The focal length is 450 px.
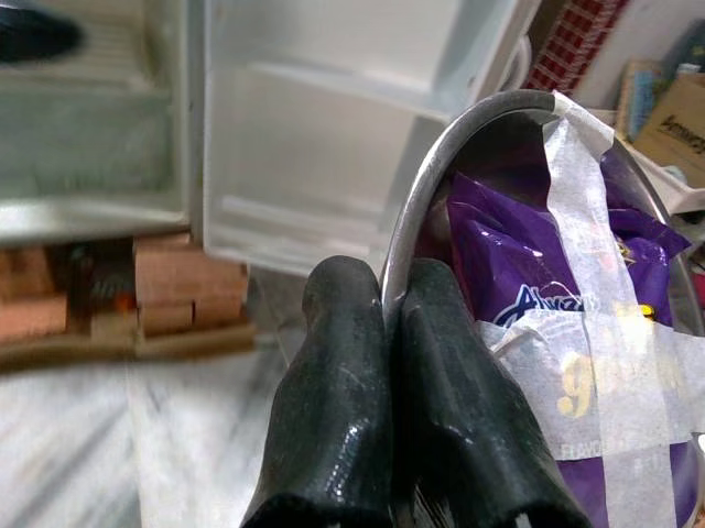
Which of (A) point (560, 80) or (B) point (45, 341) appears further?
(A) point (560, 80)

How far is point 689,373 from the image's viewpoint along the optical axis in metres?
0.128

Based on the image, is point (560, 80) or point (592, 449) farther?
point (560, 80)

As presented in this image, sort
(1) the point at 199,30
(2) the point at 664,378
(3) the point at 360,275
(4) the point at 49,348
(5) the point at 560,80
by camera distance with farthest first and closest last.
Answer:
(5) the point at 560,80, (4) the point at 49,348, (1) the point at 199,30, (2) the point at 664,378, (3) the point at 360,275

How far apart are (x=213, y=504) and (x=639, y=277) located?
0.802 m

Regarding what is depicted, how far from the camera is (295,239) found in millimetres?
823

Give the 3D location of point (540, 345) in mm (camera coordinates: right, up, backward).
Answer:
(46, -20, -108)

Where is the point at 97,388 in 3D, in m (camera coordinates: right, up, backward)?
(-0.478, -0.239, -0.840)

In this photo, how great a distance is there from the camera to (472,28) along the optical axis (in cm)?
56.1

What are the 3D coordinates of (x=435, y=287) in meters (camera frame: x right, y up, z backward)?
(0.016, -0.005, -0.083)

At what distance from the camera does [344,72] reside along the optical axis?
0.630 metres

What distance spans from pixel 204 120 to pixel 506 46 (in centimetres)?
45.5

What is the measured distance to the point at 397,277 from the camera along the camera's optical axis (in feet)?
0.279

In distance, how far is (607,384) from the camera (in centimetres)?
10.8

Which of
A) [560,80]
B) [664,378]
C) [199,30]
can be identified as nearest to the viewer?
[664,378]

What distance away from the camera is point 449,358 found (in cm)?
6.5

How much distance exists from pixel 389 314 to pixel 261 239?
75.6 centimetres

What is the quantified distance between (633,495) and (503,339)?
47 mm

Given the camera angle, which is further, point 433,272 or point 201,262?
point 201,262

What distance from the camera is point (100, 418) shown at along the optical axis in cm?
80.5

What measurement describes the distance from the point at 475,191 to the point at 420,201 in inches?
1.38

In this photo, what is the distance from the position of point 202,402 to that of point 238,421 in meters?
0.082

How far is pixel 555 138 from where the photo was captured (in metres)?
0.138
